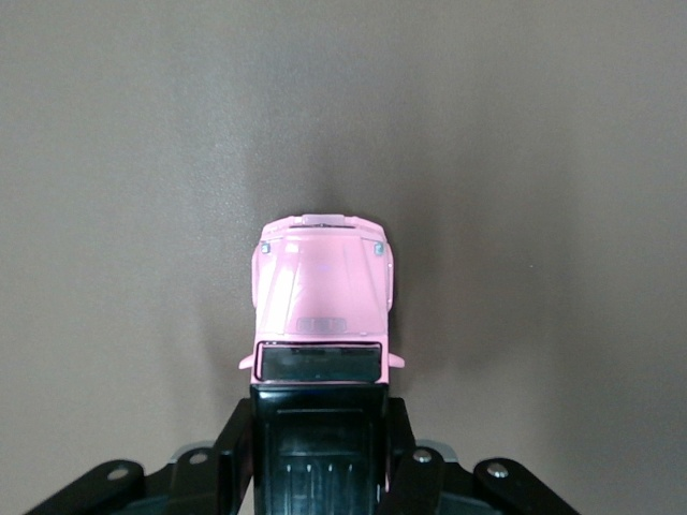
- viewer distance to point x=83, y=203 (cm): 16.2
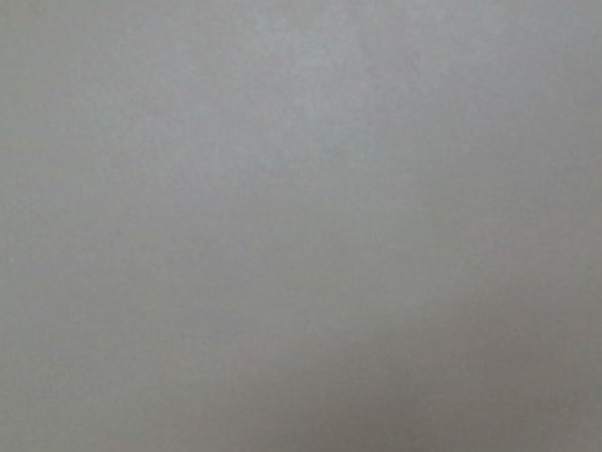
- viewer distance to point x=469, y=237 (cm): 54.3
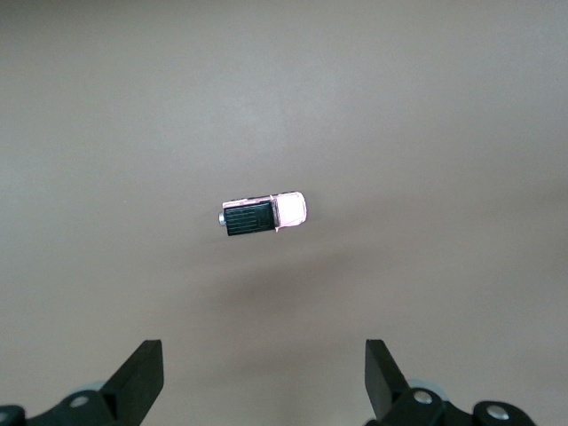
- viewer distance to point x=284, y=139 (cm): 53.4
